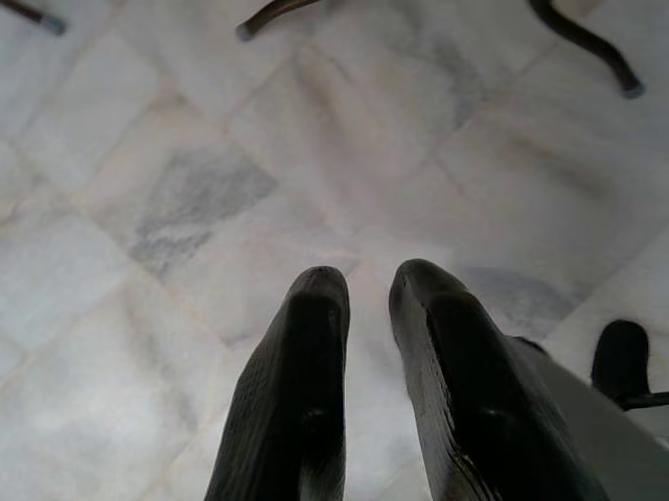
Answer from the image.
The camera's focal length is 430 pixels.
What's the z-distance of the spot at x=153, y=483 from the camera? A rough figure will do.
67 centimetres

Depth of the spot at x=210, y=200 from the viewer? A rough figure will do.
69 centimetres

At what distance from the camera does the spot at x=301, y=176 appear? A rough figure will do.
68 centimetres

Let me check the distance from the spot at x=301, y=176 to the spot at x=171, y=293. A rough figure will do.
28 centimetres

Say the depth of the spot at x=285, y=176. A rough figure will do.
68 centimetres

Is the spot at x=171, y=293 less than 120 centimetres away from where the picture was taken?
Yes

Distance of the spot at x=175, y=399 from the lens? A rough figure will do.
67 centimetres

Calculate the distance from the spot at x=285, y=176 to the spot at x=240, y=263. A rough figure will do.
16 centimetres

